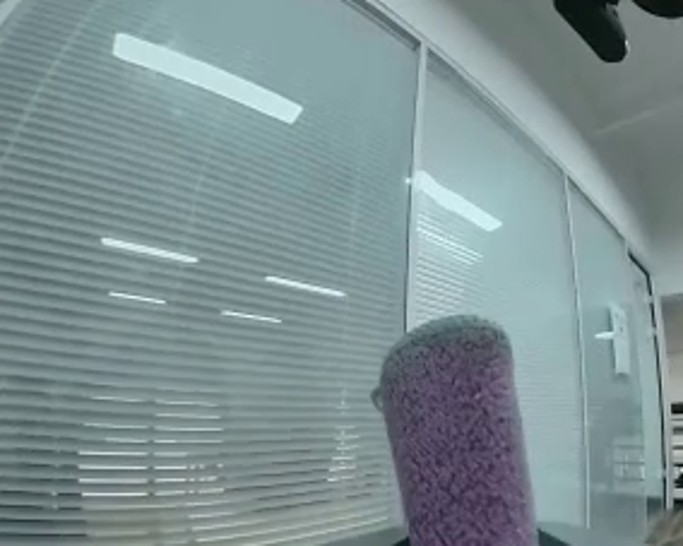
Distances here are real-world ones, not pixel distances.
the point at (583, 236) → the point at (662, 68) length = 175 centimetres
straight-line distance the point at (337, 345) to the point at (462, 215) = 66 centimetres
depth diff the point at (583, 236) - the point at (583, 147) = -36 centimetres
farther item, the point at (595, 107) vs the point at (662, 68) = the point at (595, 107)
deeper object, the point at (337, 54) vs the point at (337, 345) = the point at (337, 54)
